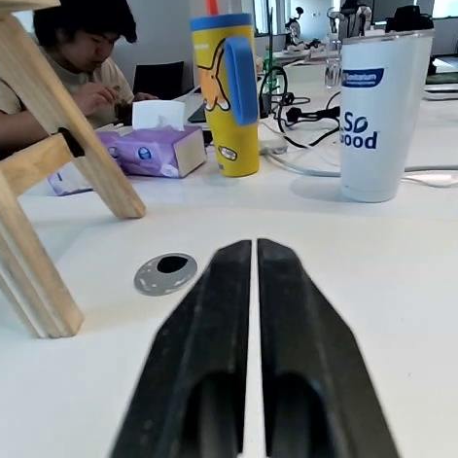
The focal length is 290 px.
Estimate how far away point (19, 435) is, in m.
0.165
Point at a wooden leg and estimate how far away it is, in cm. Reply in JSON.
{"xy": [2, 39], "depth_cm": 22.7}
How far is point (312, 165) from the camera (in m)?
0.483
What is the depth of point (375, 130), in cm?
31.0
